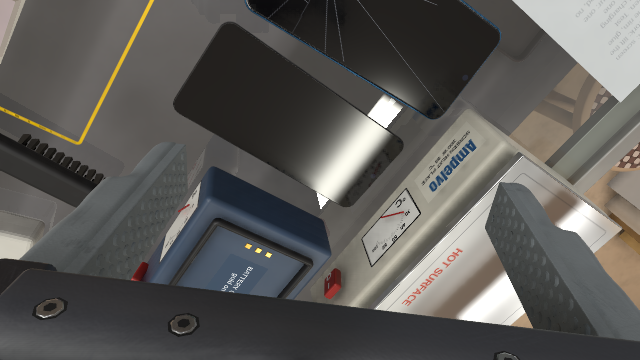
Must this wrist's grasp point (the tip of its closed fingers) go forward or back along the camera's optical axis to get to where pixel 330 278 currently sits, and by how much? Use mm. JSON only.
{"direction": "forward", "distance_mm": 191}

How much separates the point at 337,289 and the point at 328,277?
0.018m

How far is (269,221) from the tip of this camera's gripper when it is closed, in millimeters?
145

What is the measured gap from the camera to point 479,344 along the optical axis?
7.2 centimetres

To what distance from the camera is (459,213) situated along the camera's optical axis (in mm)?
285

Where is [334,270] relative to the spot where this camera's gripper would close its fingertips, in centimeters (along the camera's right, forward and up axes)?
(0.4, 19.4, -7.0)

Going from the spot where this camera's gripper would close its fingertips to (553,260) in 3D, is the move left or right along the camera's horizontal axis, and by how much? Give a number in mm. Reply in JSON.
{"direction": "right", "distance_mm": 54}

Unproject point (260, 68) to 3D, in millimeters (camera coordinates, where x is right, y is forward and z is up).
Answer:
(-38, 289, 72)

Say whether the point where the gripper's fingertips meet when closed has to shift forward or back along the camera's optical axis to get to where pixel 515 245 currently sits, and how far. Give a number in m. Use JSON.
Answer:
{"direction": "back", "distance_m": 0.024}

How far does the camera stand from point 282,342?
68mm

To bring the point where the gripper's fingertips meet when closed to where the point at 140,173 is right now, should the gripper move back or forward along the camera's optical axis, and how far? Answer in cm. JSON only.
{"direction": "back", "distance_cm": 2.8}

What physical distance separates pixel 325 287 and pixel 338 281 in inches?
0.54

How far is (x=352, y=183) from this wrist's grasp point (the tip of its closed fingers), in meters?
0.183

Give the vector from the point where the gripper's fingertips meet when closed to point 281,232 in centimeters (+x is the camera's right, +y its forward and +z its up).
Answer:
(-3.3, 13.9, -3.3)

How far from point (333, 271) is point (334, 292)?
0.74 inches

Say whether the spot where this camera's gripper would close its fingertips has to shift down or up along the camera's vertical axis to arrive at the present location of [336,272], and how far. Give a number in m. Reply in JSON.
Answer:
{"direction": "down", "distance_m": 0.071}

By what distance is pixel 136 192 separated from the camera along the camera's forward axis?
127 mm

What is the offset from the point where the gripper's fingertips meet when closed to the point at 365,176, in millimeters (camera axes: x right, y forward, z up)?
(28, 181, 5)

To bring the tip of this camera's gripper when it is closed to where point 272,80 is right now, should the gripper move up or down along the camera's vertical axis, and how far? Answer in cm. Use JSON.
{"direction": "up", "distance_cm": 6.8}

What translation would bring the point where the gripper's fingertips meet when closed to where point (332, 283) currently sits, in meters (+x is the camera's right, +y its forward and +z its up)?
(0.003, 0.182, -0.077)
